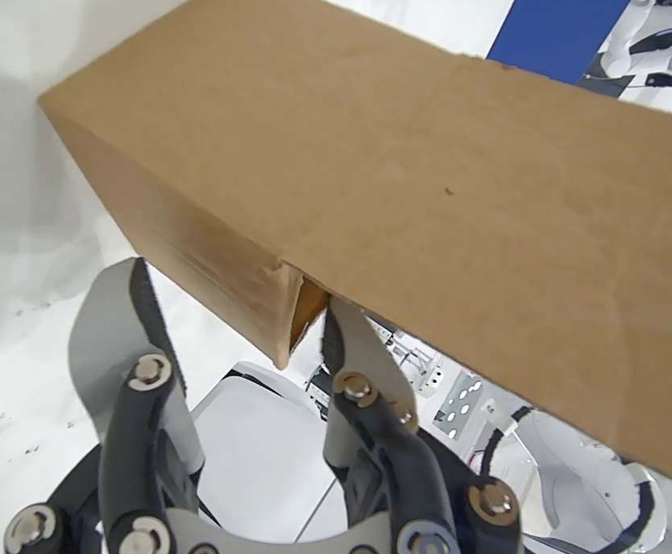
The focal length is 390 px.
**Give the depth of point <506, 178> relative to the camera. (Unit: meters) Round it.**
0.09 m

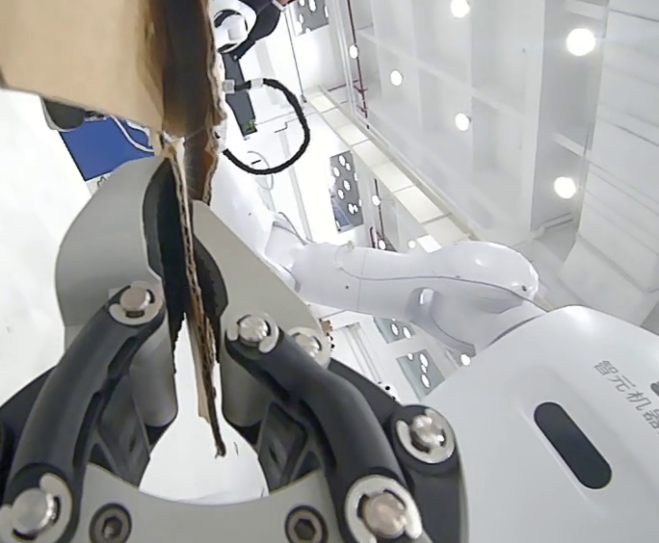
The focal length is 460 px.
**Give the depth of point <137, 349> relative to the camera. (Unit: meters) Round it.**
0.08 m

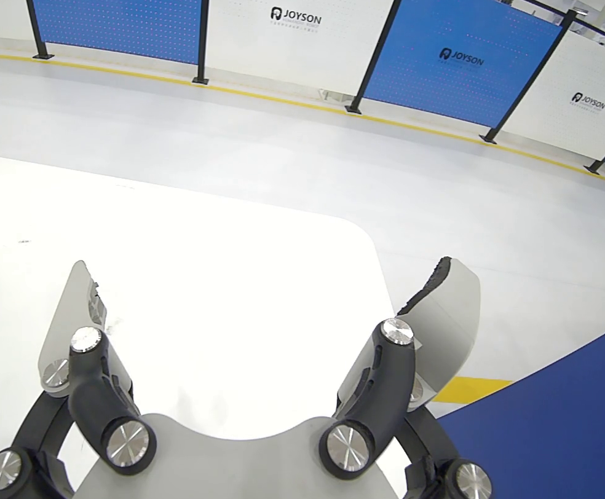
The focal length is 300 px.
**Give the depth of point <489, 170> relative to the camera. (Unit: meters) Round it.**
2.66 m

